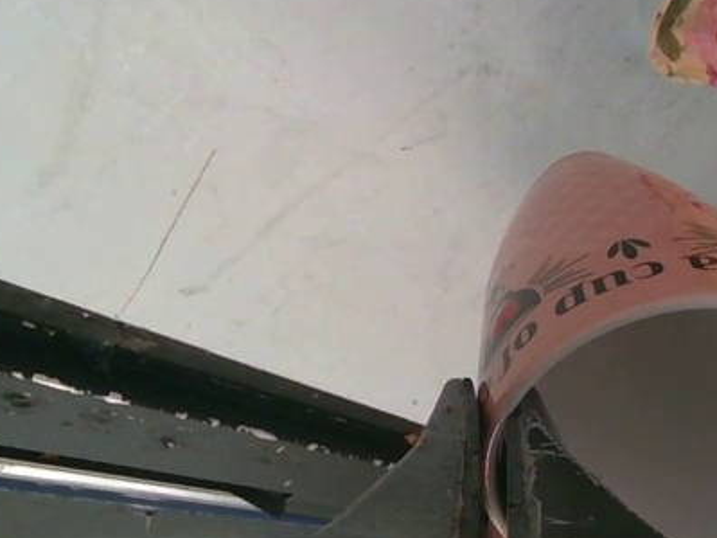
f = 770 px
The distance between the camera and the point at (4, 256) comes out to 25 cm.
From the viewpoint of this photo, the point at (396, 411) is 40 cm away.
Between the point at (376, 90) and the point at (342, 344), the one that comes first in depth is the point at (376, 90).
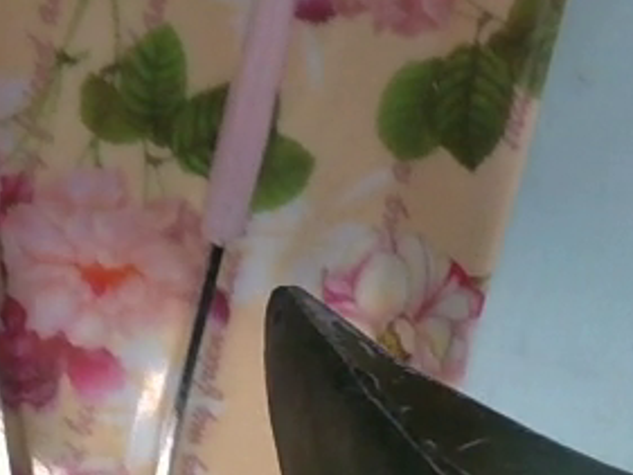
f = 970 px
The distance between the camera and the point at (57, 350) comes out to 15 cm.
From the viewpoint of this photo, the point at (145, 228) is 15 cm away.
Between the point at (627, 253) and the point at (217, 183), the one that comes first in depth is the point at (217, 183).
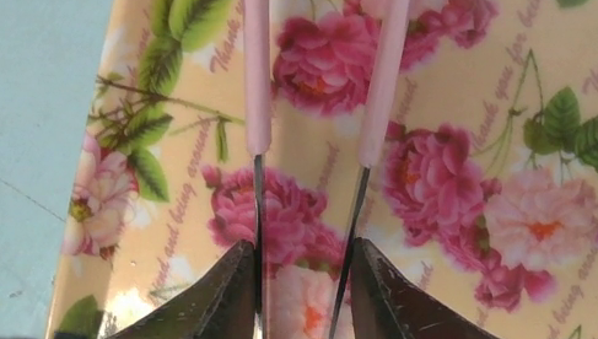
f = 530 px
The distance between the camera and the point at (376, 257) comes out to 12 cm.
From the viewpoint of this photo, the point at (65, 21) is 15 cm away.
Between the point at (384, 280) and the point at (210, 97), the one that comes first in depth is the point at (384, 280).
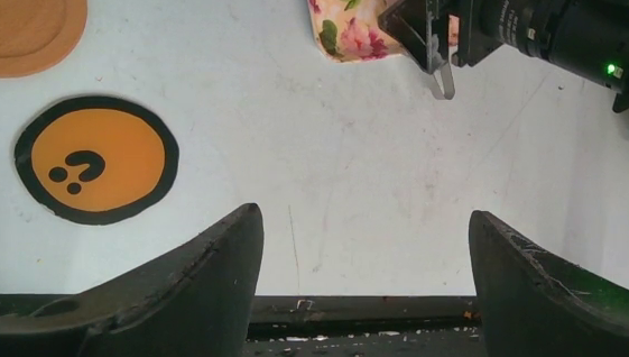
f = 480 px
The distance between the camera and the point at (435, 11) comes out to 31 cm.
From the viewpoint of this photo, the point at (490, 302) is 12 cm away.
Between the point at (623, 146) and the point at (169, 294), the one that comes first in depth is the point at (169, 294).
